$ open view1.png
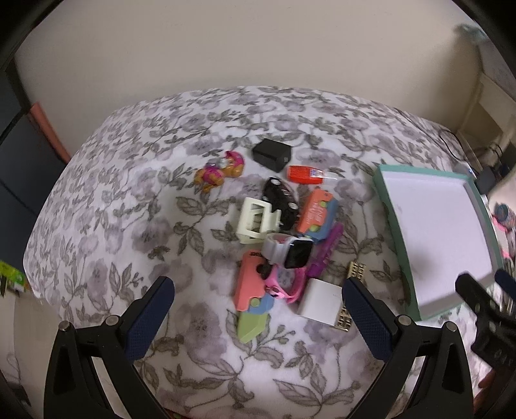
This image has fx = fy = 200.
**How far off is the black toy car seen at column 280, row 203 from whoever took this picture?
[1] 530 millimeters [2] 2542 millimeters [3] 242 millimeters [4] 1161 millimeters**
3

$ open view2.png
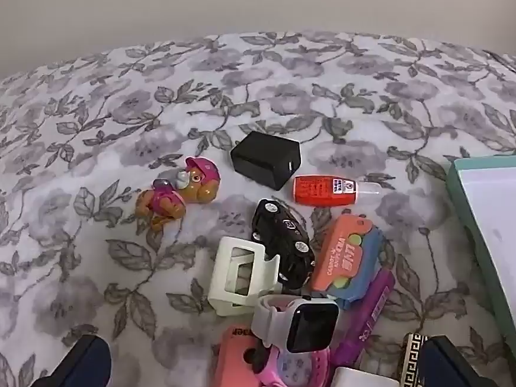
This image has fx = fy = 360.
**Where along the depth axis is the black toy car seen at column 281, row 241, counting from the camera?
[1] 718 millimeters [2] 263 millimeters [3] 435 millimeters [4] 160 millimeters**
2

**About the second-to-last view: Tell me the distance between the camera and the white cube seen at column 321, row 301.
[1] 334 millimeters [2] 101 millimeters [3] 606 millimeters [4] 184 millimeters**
4

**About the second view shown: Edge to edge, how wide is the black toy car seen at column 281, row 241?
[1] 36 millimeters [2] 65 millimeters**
1

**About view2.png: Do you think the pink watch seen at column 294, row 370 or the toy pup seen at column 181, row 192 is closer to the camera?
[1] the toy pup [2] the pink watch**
2

